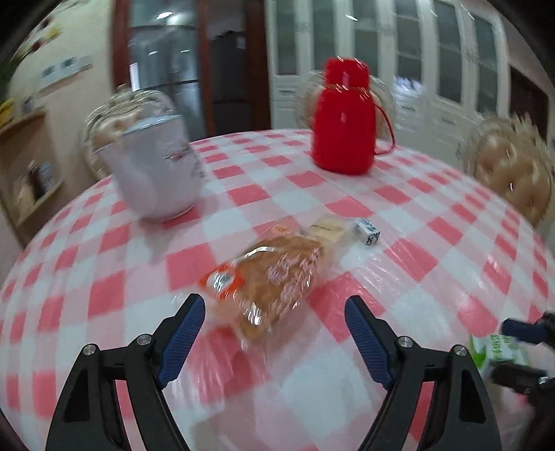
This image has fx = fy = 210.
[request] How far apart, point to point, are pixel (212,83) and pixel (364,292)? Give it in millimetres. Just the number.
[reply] 1813
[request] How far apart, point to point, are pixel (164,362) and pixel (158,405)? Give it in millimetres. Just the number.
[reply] 24
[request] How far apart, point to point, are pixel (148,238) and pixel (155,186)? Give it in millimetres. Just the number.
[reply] 71
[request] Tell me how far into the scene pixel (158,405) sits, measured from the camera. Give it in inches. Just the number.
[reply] 1.7
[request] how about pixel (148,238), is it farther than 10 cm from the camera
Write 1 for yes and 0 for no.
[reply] 1
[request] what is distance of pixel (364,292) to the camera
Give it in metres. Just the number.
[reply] 0.179
